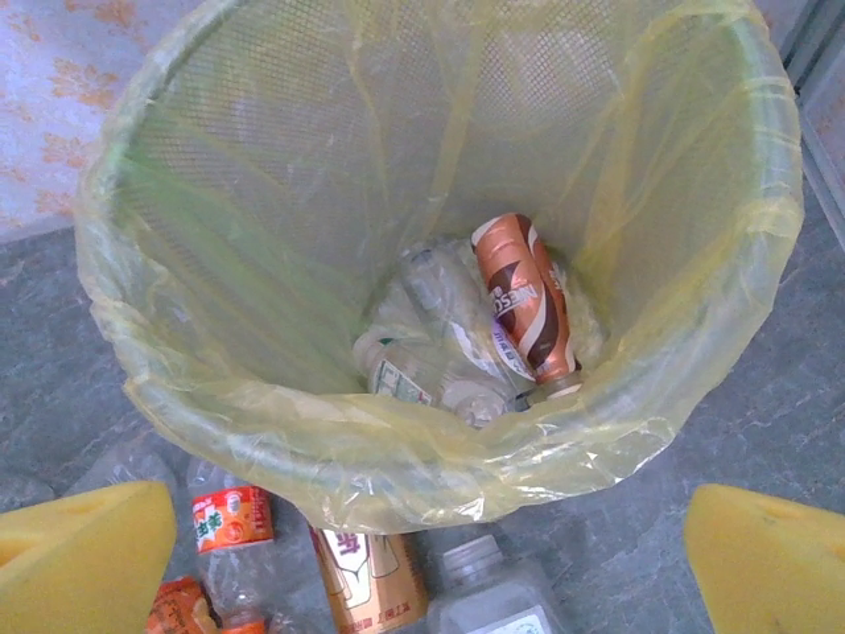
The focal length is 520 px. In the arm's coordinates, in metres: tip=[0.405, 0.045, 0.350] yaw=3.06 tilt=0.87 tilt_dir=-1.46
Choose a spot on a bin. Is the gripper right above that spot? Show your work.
Bin: at (436, 462)
Spot straight below the gripper: (470, 514)
Gap right in the picture ≈ -0.009 m
Gap up in the picture ≈ 0.013 m
Picture right, in the arm's axes = (cos(yaw), sin(yaw)) = (cos(3.06), sin(3.06)) = (-0.997, 0.082)
Picture up, in the arm's axes = (-sin(yaw), cos(yaw)) = (-0.082, -0.997)
Move = gap right · picture right + gap up · picture up = -0.009 · (-0.997, 0.082) + 0.013 · (-0.082, -0.997) = (0.008, -0.014) m
Goal = tip + move = (0.405, 0.045) + (0.008, -0.014) = (0.413, 0.031) m
Length of the move = √(0.008² + (-0.014)²) = 0.016 m
Lined up (within 0.02 m)? 0.016 < 0.02, so yes
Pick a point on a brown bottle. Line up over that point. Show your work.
Brown bottle: at (523, 299)
Spot straight below the gripper: (470, 514)
Gap right in the picture ≈ 0.012 m
Gap up in the picture ≈ 0.162 m
Picture right, in the arm's axes = (cos(yaw), sin(yaw)) = (cos(3.06), sin(3.06)) = (-0.997, 0.082)
Picture up, in the arm's axes = (-sin(yaw), cos(yaw)) = (-0.082, -0.997)
Move = gap right · picture right + gap up · picture up = 0.012 · (-0.997, 0.082) + 0.162 · (-0.082, -0.997) = (-0.025, -0.161) m
Goal = tip + move = (0.405, 0.045) + (-0.025, -0.161) = (0.380, -0.116) m
Length of the move = √((-0.025)² + (-0.161)²) = 0.163 m
Already lined up (within 0.02 m)? 0.163 ≥ 0.02, so no
